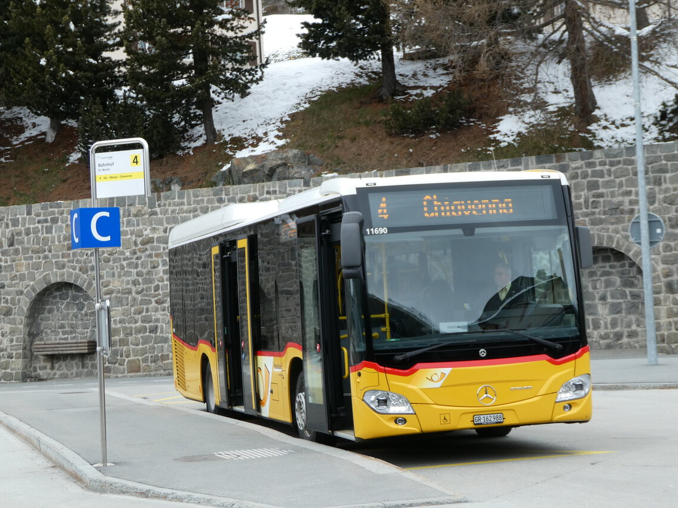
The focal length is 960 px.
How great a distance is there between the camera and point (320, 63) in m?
39.8

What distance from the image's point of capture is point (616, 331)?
22.0m

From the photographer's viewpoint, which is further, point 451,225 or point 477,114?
point 477,114

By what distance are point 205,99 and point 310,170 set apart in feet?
23.3

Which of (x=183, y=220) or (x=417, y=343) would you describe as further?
(x=183, y=220)

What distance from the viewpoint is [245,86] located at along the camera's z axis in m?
33.3

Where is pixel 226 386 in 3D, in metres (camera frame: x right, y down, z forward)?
(-1.60, 1.89, 13.64)

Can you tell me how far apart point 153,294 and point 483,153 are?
33.0ft

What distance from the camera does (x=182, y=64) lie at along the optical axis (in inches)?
1296

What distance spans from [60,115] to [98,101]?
2.45 metres

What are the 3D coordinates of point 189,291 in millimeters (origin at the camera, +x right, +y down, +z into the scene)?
(-2395, 600, 15391)

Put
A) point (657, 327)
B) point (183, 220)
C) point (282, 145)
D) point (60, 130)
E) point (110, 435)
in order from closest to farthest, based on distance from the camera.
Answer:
point (110, 435) < point (657, 327) < point (183, 220) < point (282, 145) < point (60, 130)

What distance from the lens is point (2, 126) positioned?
4048cm

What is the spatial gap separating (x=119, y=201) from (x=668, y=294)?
47.8 feet

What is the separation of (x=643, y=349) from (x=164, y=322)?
1244 centimetres

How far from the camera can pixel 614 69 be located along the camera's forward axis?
27023 millimetres

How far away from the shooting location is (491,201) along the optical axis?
9.11 metres

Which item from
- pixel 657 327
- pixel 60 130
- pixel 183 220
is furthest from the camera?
pixel 60 130

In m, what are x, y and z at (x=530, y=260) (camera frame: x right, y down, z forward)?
(1.79, 0.06, 8.94)

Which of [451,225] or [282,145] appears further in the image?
[282,145]

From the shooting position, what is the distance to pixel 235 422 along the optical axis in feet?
41.8

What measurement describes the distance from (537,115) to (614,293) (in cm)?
712

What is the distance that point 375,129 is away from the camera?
3119cm
